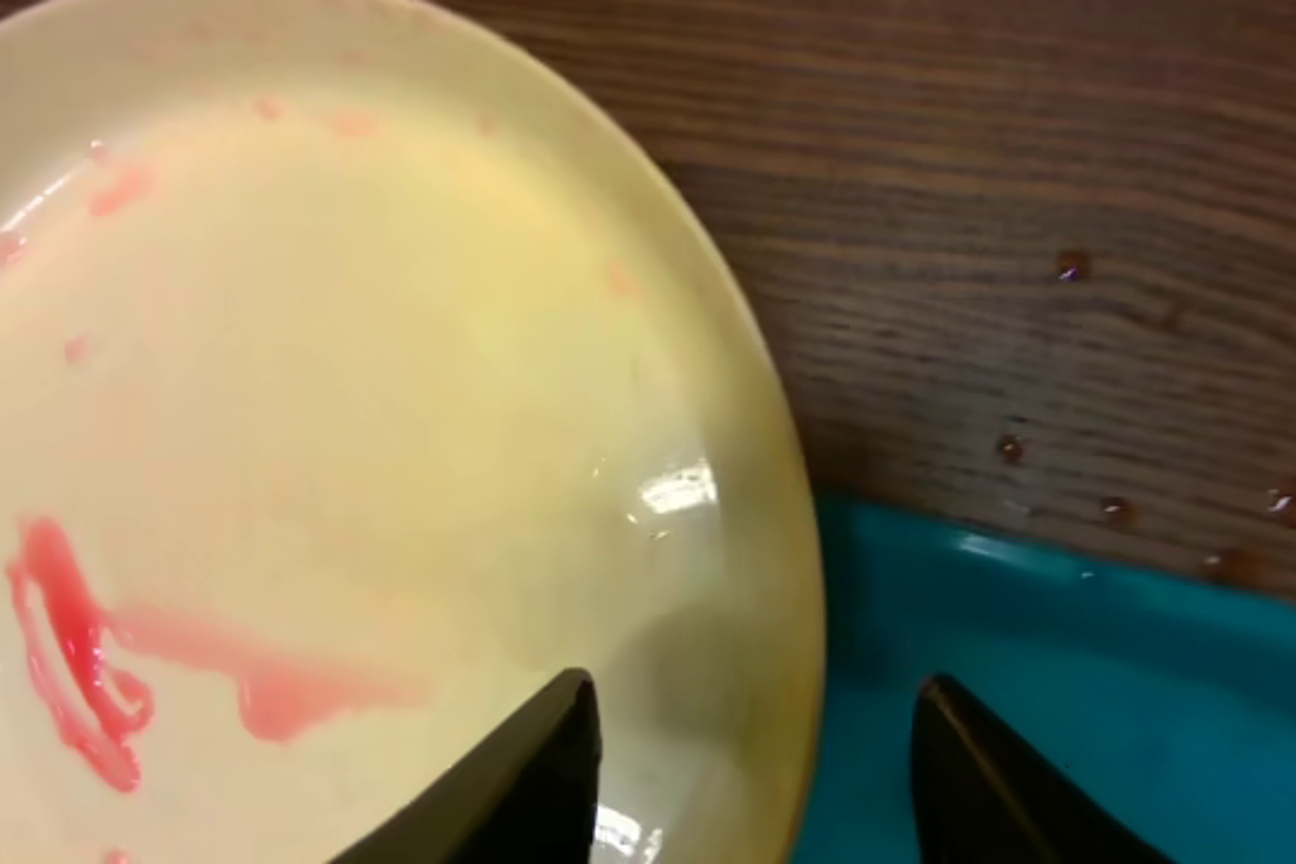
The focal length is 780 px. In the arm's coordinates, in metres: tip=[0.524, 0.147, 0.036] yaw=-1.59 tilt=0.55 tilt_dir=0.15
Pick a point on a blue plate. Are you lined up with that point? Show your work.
Blue plate: pixel (1256, 740)
Spot straight below the gripper: (768, 673)
Offset right in the picture ≈ 0.077 m
Offset up in the picture ≈ -0.012 m
Picture right, in the arm's axes = (cos(yaw), sin(yaw)) = (cos(-1.59), sin(-1.59)) = (-0.019, -1.000)
Picture up, in the arm's axes = (-sin(yaw), cos(yaw)) = (1.000, -0.019)
Move = offset right × picture right + offset up × picture up = 0.077 × (-0.019, -1.000) + (-0.012) × (1.000, -0.019) = (-0.013, -0.077) m
New position = tip + move = (0.524, 0.147) + (-0.013, -0.077) = (0.511, 0.070) m
Length of the move = √((-0.013)² + (-0.077)²) = 0.078 m
Lined up (within 0.02 m)? 0.078 ≥ 0.02, so no
